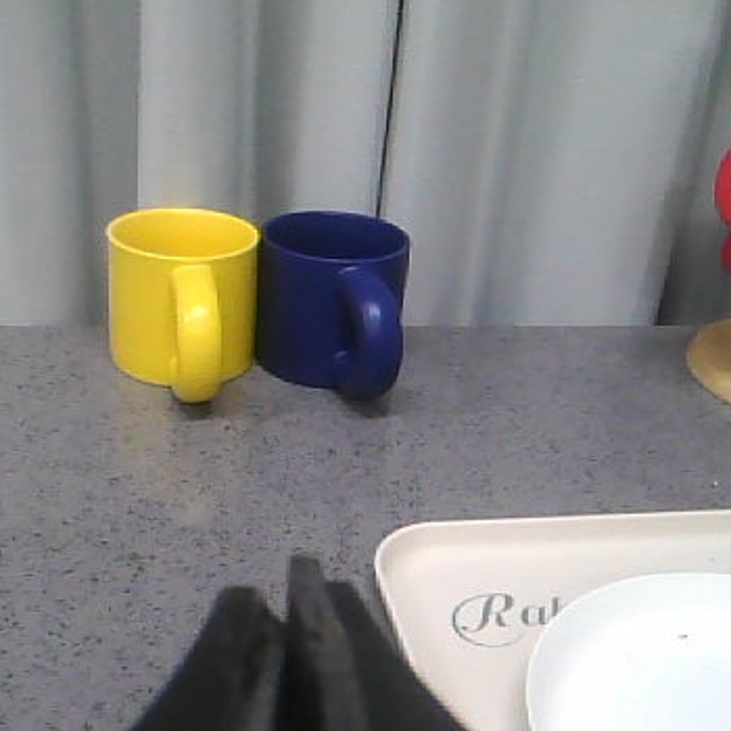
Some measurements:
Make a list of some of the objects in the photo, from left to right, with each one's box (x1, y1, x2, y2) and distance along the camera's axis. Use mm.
yellow mug: [107, 209, 259, 403]; 546 mm
dark blue mug: [257, 211, 409, 399]; 563 mm

